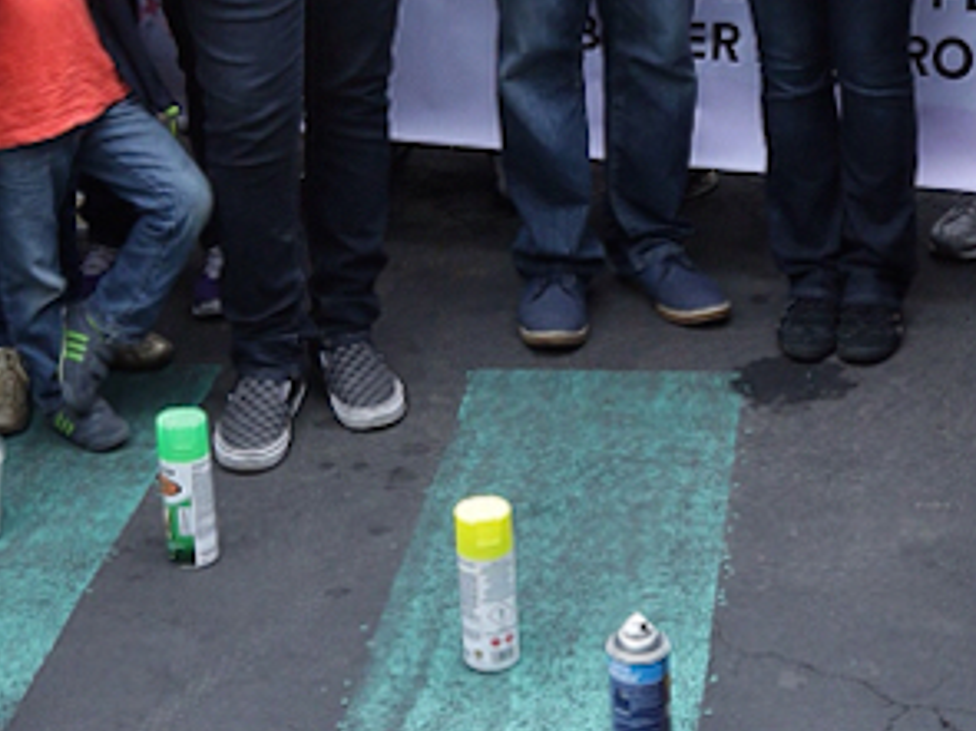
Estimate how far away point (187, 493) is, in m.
4.184
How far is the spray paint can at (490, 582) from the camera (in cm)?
377.9
